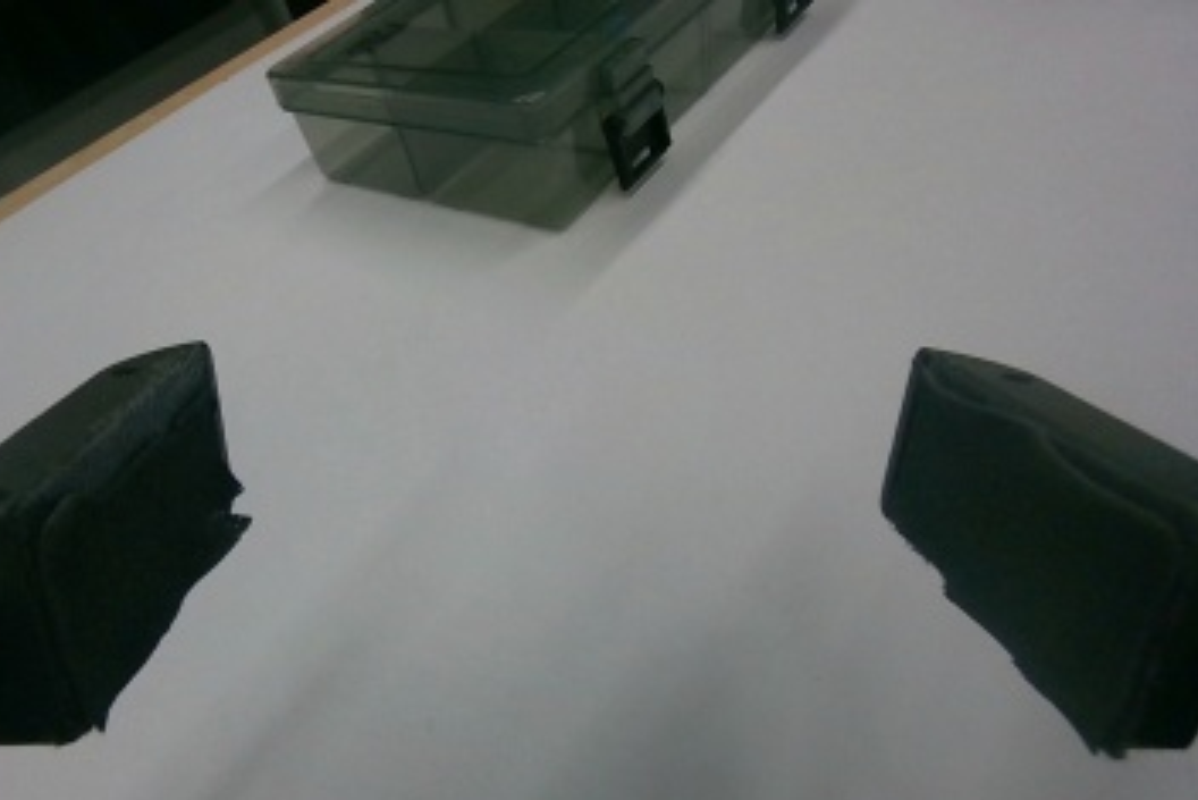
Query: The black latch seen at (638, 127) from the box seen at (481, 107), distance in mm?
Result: 53 mm
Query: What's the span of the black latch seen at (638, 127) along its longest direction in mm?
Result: 39 mm
